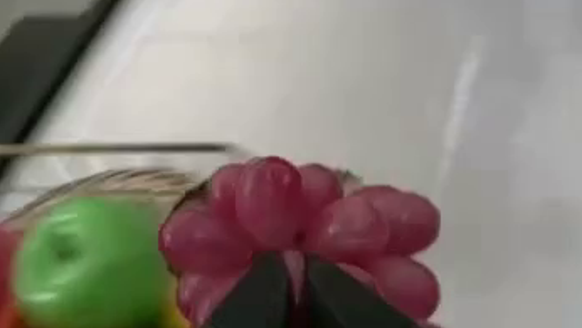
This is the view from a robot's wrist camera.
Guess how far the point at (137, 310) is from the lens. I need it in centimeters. 28.6 centimeters
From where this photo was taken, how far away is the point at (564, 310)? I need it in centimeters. 31.1 centimeters
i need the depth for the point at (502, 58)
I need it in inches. 16.5 inches
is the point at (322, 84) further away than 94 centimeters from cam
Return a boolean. False
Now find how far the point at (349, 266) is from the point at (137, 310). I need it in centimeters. 20.6 centimeters
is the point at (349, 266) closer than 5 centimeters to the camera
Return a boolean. False
